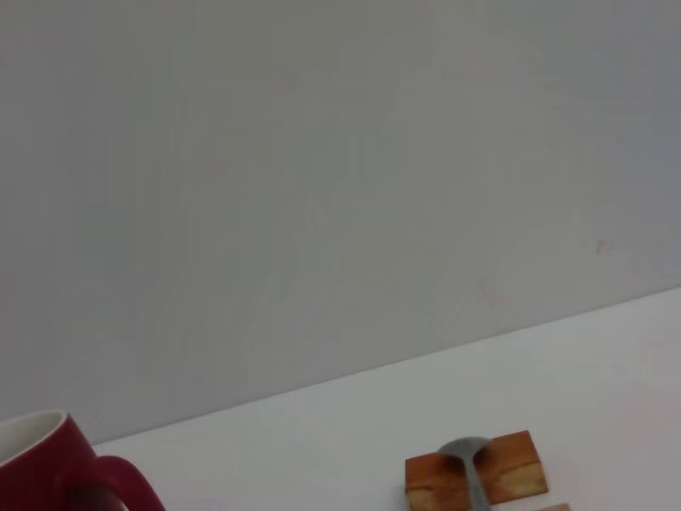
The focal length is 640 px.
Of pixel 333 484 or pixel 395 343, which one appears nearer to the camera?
pixel 333 484

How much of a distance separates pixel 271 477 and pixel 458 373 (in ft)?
0.475

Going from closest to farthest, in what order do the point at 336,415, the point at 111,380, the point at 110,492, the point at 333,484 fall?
the point at 110,492, the point at 333,484, the point at 336,415, the point at 111,380

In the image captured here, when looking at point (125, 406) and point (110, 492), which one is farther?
point (125, 406)

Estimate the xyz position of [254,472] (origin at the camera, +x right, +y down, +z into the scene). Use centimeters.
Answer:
(-5.6, 12.9, 38.8)

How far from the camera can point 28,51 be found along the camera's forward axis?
451 mm

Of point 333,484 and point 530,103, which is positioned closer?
point 333,484

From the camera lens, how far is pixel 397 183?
1.518 ft

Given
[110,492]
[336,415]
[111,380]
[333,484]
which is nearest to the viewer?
[110,492]

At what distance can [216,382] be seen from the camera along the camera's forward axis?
0.510m

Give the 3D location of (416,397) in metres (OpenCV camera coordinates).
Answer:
(0.045, 0.092, 0.422)

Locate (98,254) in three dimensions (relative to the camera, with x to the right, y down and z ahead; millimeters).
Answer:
(-187, -2, 486)

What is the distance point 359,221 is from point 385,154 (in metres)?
0.052

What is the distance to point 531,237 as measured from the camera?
18.49 inches

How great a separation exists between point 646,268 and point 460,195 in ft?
0.479

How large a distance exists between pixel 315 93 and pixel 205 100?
0.252 ft

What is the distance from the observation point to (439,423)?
1.236 ft

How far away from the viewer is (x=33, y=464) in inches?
10.62

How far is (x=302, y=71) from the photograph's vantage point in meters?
0.444

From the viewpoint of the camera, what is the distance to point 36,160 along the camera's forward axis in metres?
0.470

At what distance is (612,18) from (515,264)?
17.6 cm

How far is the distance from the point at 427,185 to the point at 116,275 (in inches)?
9.53

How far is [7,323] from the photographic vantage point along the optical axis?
1.653 ft
